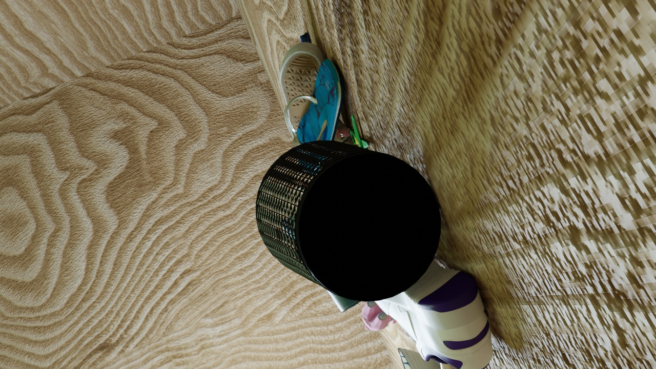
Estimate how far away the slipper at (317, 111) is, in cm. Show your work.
Opposite edges: (325, 59), (306, 143)
Real size parallel to the image plane: about 15.8 cm
Apparent size = sqrt((325 - 306)^2 + (143 - 59)^2) = 86 px
Focal length: about 470 px
Distance from the camera = focal length * real size / apparent size = 470 * 15.8 / 86 = 86.3 cm
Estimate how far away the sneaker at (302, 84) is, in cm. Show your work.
Opposite edges: (318, 48), (290, 133)
Real size parallel to the image plane: about 17.5 cm
Apparent size = sqrt((318 - 290)^2 + (133 - 48)^2) = 89 px
Distance from the camera = focal length * real size / apparent size = 470 * 17.5 / 89 = 92.4 cm
